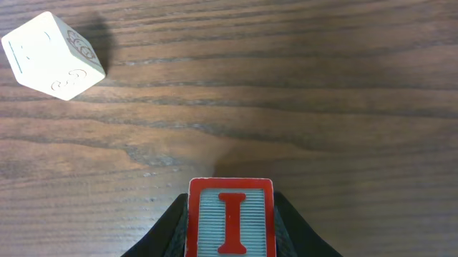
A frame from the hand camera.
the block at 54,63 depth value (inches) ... 4.4
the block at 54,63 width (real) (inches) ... 1.6
